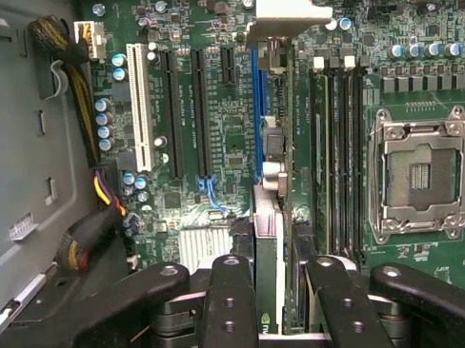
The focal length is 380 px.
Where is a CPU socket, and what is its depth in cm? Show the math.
Location: (417, 158)
Opposite edges: (418, 122), (421, 231)
Size in the image = √((421 - 418)² + (231 - 122)²) = 109 px
True size ≈ 8.3 cm
Distance from the camera = focal length × true size / size in the image = 380 × 8.3 / 109 = 28.9 cm
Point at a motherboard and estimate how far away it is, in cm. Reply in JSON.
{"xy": [409, 177], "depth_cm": 27.4}
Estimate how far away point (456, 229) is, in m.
0.283
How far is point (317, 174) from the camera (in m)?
0.262
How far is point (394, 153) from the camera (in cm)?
27.1
